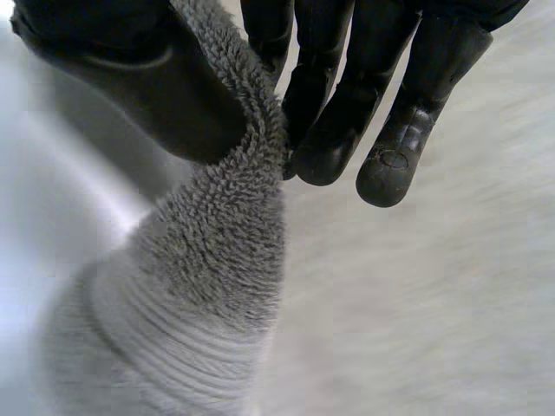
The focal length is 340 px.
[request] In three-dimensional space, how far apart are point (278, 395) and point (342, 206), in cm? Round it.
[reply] 33 cm
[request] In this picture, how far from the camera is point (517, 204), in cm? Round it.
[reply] 50 cm
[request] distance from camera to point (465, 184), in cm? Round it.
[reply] 52 cm
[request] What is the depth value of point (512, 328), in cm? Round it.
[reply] 48 cm
